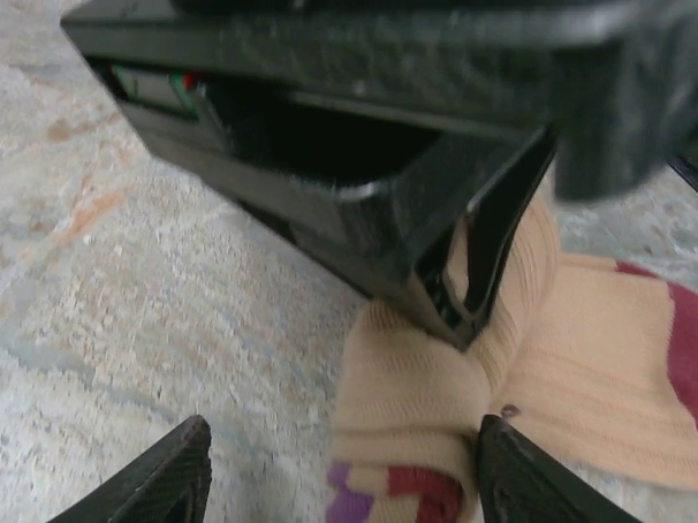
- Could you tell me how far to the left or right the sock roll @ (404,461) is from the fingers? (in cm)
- right 1.3 cm
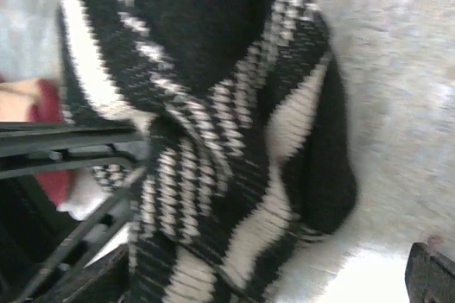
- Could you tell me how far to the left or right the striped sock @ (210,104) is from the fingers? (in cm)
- left 1.5 cm
